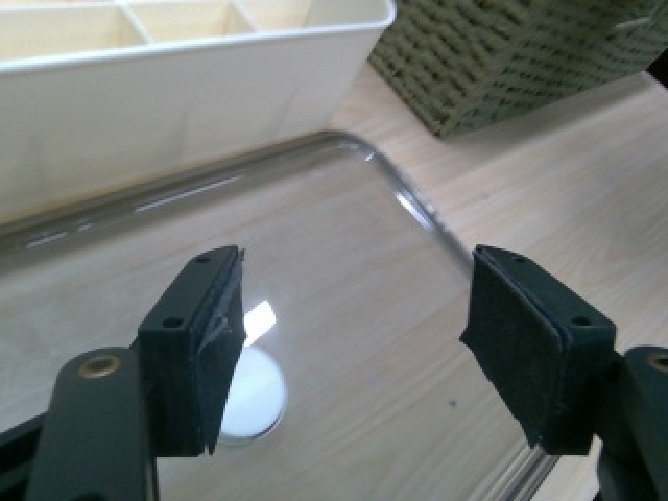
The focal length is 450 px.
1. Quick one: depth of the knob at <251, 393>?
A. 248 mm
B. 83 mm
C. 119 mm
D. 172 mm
D
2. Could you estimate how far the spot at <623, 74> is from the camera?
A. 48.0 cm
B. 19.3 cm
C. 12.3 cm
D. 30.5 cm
A
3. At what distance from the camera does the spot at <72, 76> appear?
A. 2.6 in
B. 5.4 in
B
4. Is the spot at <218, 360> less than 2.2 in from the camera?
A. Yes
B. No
B
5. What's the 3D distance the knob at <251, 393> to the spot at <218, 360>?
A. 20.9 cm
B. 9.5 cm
B
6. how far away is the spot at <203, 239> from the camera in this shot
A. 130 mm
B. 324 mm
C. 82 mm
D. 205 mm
D
